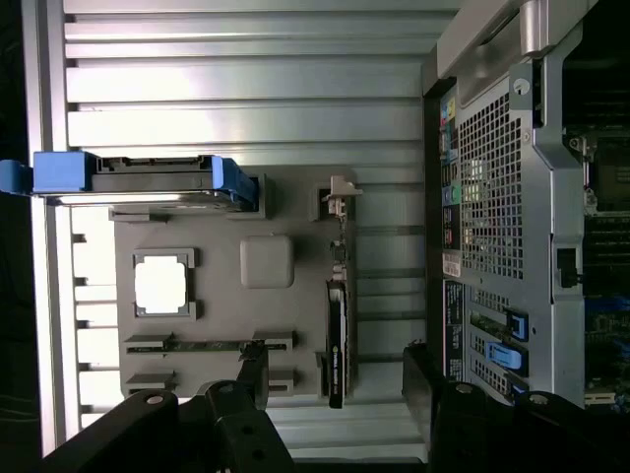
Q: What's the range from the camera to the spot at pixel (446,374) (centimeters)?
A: 34.7 cm, roughly.
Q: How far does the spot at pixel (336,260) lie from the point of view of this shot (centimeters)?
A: Depth: 28.8 cm.
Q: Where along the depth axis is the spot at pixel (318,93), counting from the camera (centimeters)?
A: 35.4 cm.
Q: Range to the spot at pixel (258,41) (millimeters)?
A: The depth is 352 mm.
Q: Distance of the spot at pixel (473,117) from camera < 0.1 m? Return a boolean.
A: false
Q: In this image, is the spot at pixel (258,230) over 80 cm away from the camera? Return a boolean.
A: false
